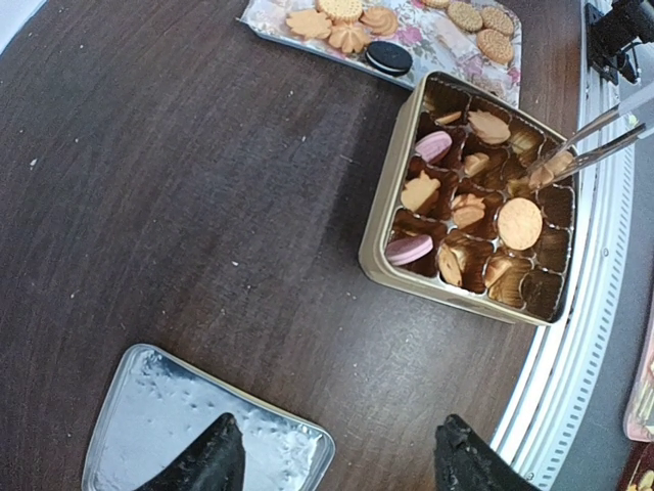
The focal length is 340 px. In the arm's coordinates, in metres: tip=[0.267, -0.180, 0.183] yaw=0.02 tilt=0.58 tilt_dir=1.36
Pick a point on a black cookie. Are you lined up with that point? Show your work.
Black cookie: pixel (384, 55)
Where the gripper would land: (306, 352)
Offset right in the image ≈ 0.066 m
Offset up in the image ≈ 0.263 m
Image right, in the arm's axes = (cos(yaw), sin(yaw)) = (cos(0.02), sin(0.02)) = (1.000, 0.020)
Image up, in the arm's axes = (-sin(yaw), cos(yaw)) = (-0.020, 1.000)
Move = offset right · image right + offset up · image up = 0.066 · (1.000, 0.020) + 0.263 · (-0.020, 1.000) = (0.061, 0.264) m
New position = tip + move = (0.267, -0.180) + (0.061, 0.264) = (0.328, 0.084) m
Length of the move = √(0.061² + 0.264²) = 0.271 m
Lined up (within 0.02 m)? 0.271 ≥ 0.02, so no
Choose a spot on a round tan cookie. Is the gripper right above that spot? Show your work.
Round tan cookie: pixel (494, 43)
Where the gripper would land: (306, 352)
Offset right in the image ≈ 0.211 m
Offset up in the image ≈ 0.332 m
Image right, in the arm's axes = (cos(yaw), sin(yaw)) = (cos(0.02), sin(0.02)) = (1.000, 0.020)
Image up, in the arm's axes = (-sin(yaw), cos(yaw)) = (-0.020, 1.000)
Move = offset right · image right + offset up · image up = 0.211 · (1.000, 0.020) + 0.332 · (-0.020, 1.000) = (0.204, 0.336) m
New position = tip + move = (0.267, -0.180) + (0.204, 0.336) = (0.471, 0.156) m
Length of the move = √(0.204² + 0.336²) = 0.393 m
Lined up (within 0.02 m)? 0.393 ≥ 0.02, so no
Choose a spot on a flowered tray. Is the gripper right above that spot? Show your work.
Flowered tray: pixel (264, 15)
Where the gripper would land: (306, 352)
Offset right in the image ≈ -0.051 m
Offset up in the image ≈ 0.308 m
Image right, in the arm's axes = (cos(yaw), sin(yaw)) = (cos(0.02), sin(0.02)) = (1.000, 0.020)
Image up, in the arm's axes = (-sin(yaw), cos(yaw)) = (-0.020, 1.000)
Move = offset right · image right + offset up · image up = -0.051 · (1.000, 0.020) + 0.308 · (-0.020, 1.000) = (-0.057, 0.307) m
New position = tip + move = (0.267, -0.180) + (-0.057, 0.307) = (0.210, 0.127) m
Length of the move = √((-0.057)² + 0.307²) = 0.312 m
Lined up (within 0.02 m)? 0.312 ≥ 0.02, so no
